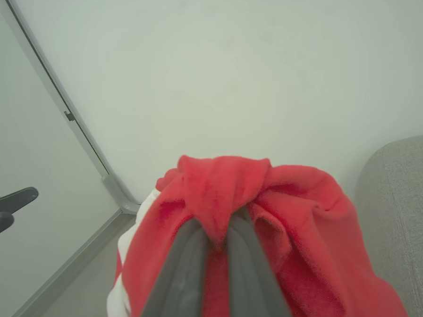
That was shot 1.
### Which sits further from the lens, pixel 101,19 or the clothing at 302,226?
pixel 101,19

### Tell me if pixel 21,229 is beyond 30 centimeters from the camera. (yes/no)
yes

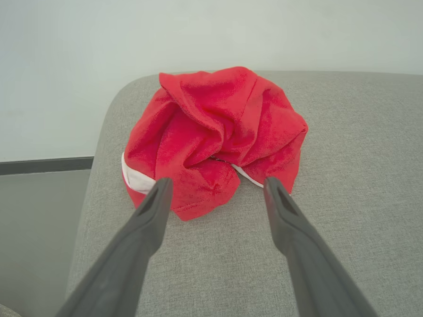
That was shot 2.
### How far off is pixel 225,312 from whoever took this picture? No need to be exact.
15 centimeters

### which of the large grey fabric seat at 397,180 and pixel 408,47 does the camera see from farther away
pixel 408,47

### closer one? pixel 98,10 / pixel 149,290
pixel 149,290

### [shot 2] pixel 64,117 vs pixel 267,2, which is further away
pixel 64,117

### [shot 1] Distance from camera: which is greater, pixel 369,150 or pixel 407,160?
pixel 369,150

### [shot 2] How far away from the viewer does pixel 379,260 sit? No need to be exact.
17 centimeters

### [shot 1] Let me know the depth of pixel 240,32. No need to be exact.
49 centimeters

